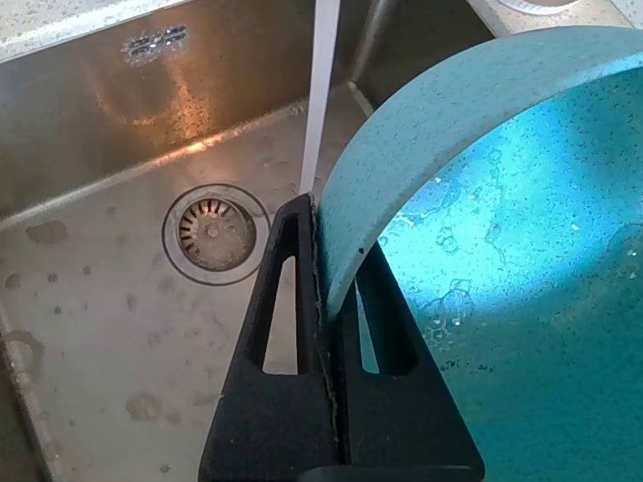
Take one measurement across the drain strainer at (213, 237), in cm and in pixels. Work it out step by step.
Real size ≈ 11.1 cm
Opposite edges: (204, 282), (224, 185)
Size in the image = √((224 - 204)² + (282 - 185)²) = 99 px
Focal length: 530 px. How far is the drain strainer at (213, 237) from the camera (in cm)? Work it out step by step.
Depth = focal length · real size / size in the image = 530 · 11.1 / 99 = 59.4 cm
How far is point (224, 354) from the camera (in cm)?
55.0
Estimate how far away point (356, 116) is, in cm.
66.1
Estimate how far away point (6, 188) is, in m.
0.491
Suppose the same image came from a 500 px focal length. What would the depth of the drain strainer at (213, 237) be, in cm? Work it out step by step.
Depth = focal length · real size / size in the image = 500 · 11.1 / 99 = 56.1 cm
